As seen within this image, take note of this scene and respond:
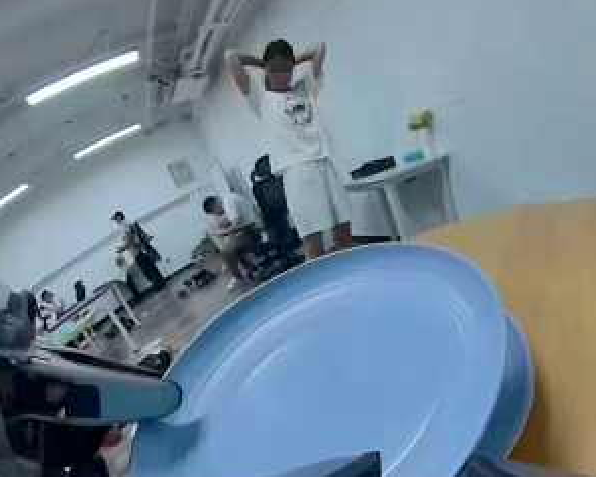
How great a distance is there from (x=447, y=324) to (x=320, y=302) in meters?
0.099

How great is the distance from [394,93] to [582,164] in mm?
1474

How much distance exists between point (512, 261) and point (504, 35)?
177.2cm

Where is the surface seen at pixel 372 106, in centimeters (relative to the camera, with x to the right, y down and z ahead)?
(55.8, -112.1, 251.7)

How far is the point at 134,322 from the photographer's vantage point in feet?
14.751

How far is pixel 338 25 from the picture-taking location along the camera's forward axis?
2.495 metres

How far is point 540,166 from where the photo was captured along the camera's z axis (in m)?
1.440

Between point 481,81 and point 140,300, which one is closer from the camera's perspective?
point 481,81

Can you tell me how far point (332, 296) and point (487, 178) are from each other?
2.054 meters

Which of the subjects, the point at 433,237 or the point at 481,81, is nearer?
the point at 433,237

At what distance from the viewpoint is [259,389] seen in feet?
0.594

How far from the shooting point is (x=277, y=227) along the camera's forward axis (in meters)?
3.105

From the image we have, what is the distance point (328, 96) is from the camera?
9.725 ft

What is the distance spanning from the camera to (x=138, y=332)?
164.89 inches

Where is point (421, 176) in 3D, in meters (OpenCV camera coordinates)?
(0.925, -0.514, 2.296)

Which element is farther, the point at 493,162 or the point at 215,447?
the point at 493,162

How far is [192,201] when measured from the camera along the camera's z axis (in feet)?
23.405

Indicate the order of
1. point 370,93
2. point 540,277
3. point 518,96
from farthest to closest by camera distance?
point 370,93 > point 518,96 > point 540,277

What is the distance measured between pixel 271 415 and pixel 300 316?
0.072m

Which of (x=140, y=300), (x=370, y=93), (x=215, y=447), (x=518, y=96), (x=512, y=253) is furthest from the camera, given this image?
(x=140, y=300)

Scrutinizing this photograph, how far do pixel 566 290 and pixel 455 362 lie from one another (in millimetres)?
260

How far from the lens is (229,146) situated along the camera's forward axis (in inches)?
222.70

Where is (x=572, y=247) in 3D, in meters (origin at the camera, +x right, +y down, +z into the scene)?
(0.375, -0.006, 0.317)
